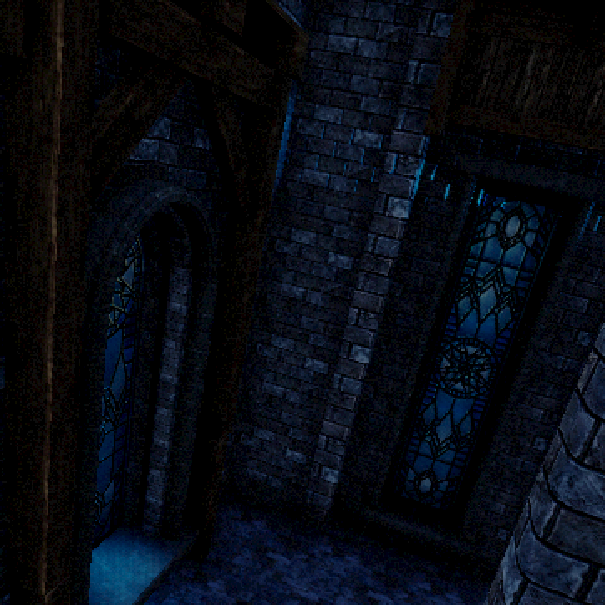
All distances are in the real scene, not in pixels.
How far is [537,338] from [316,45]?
4459 millimetres

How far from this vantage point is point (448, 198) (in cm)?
695

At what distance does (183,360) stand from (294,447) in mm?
2953

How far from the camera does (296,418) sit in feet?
25.6

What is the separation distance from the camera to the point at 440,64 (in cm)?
653

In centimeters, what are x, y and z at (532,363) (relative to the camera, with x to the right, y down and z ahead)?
(295, 82, 681)

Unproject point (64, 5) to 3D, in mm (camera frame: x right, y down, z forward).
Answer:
(-1137, -1381, 2819)

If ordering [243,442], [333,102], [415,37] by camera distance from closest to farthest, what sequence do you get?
[415,37] < [333,102] < [243,442]

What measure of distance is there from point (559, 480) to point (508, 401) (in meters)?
5.04

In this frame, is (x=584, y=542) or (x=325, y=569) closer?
(x=584, y=542)

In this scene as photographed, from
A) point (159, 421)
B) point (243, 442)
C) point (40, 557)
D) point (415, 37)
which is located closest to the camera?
point (40, 557)

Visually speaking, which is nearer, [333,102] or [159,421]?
[159,421]

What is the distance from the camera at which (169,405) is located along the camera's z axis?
18.7 feet

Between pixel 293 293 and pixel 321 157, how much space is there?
1.77 meters

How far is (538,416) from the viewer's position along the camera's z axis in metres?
6.95

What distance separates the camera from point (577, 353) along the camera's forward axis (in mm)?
6713

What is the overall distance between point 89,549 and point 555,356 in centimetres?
581

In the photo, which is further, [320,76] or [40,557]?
[320,76]

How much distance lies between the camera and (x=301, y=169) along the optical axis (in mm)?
7258

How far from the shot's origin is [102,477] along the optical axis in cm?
553

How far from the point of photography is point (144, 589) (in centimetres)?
536

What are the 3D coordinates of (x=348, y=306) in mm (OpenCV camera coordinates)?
(624, 104, 7324)

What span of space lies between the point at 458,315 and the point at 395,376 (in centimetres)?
120
